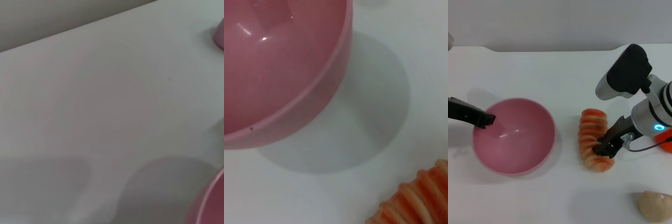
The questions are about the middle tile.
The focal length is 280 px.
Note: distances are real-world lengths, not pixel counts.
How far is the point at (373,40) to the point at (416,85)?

About 6.5 centimetres apart.

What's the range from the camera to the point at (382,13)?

It's about 29.5 centimetres away.

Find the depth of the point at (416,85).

About 25.4 centimetres.

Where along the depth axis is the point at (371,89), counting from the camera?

I'd say 25.8 centimetres.

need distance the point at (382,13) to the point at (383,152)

Around 15.1 centimetres.

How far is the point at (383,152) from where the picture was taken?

I'd say 23.1 centimetres.

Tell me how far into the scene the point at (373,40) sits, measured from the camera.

Roughly 28.2 centimetres.

